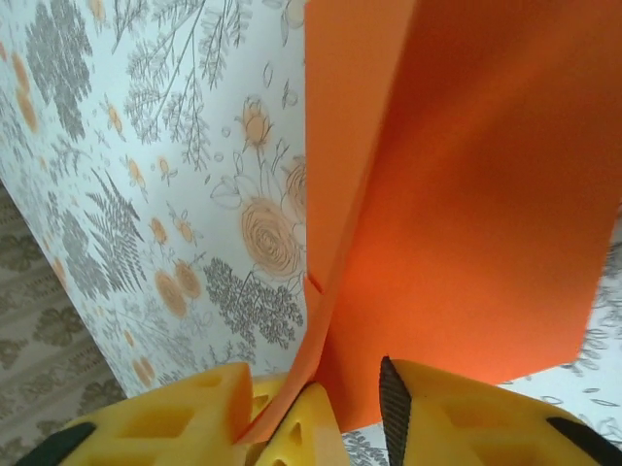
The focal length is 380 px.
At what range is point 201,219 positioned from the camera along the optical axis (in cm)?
22.0

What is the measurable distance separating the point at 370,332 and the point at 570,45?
105 mm

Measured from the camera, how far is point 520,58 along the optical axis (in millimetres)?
90

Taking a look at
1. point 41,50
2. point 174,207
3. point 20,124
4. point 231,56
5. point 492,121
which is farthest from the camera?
point 20,124

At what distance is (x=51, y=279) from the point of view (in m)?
0.634

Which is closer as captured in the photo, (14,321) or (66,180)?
(66,180)

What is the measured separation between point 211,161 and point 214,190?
0.016 m

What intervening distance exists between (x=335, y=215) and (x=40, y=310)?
0.659 meters

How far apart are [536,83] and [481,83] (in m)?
0.013

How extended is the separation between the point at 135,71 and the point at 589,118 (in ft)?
0.690

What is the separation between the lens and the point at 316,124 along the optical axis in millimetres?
137

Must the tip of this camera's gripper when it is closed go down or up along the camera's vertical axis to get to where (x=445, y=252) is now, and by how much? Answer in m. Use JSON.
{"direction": "up", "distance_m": 0.029}

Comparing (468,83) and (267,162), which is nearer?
(468,83)

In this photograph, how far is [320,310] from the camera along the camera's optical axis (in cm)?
15.8

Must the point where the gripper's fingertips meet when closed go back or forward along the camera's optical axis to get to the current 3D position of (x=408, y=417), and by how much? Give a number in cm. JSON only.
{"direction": "back", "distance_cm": 2.2}

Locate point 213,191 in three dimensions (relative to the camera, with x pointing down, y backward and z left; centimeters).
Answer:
(-2.2, -20.0, 5.3)

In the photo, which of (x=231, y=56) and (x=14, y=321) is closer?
(x=231, y=56)

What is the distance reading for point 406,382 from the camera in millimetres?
76

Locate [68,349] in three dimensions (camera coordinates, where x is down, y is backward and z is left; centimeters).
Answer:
(18.9, -60.9, 39.8)

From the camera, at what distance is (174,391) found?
73 millimetres

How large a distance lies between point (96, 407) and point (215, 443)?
678mm

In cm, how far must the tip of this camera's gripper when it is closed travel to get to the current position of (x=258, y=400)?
4.6

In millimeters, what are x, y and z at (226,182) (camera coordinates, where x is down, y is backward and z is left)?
(-25, -189, 43)

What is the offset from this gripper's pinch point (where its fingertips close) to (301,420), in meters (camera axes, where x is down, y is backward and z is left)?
(0.026, -0.031, 0.005)

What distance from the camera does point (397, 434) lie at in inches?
3.13

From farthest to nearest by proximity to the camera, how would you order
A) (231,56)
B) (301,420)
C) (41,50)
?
(41,50)
(231,56)
(301,420)

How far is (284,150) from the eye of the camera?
155 mm
